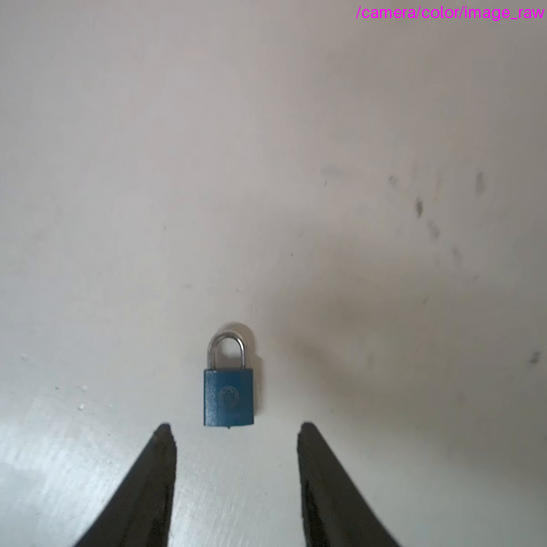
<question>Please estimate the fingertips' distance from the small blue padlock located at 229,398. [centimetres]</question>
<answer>About 5.4 cm.</answer>
